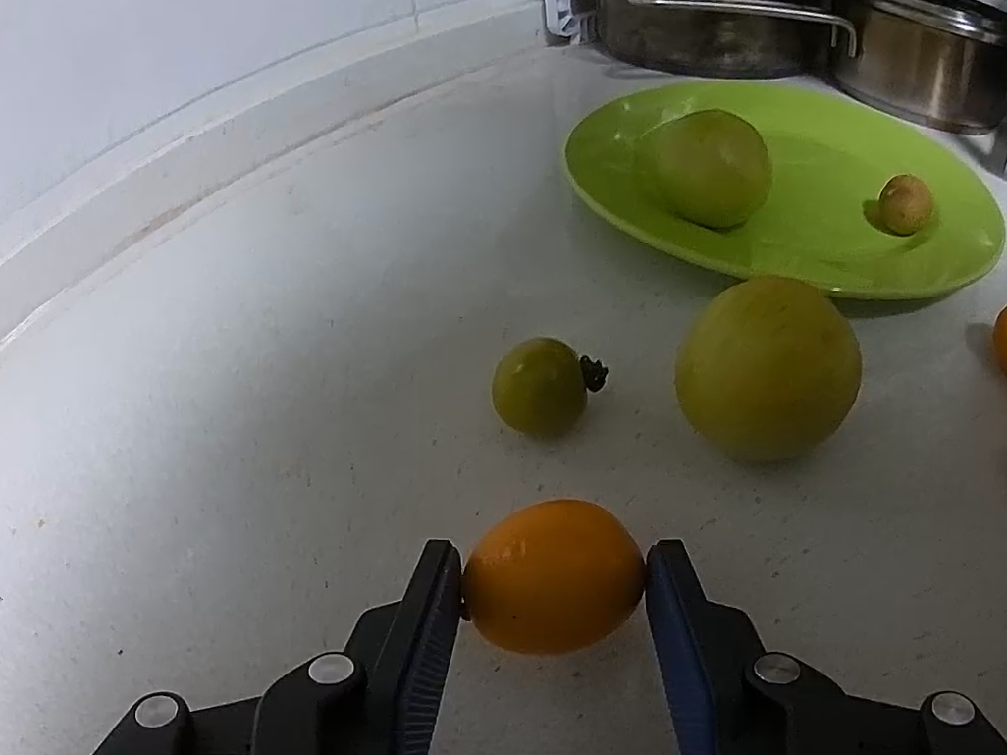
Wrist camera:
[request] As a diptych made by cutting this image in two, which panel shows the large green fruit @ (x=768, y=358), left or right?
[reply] right
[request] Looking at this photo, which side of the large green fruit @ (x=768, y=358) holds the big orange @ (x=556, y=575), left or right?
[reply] left
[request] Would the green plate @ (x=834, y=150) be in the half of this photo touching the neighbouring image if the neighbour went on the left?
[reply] no
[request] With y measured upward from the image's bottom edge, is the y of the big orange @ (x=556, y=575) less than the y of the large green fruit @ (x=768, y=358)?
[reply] yes
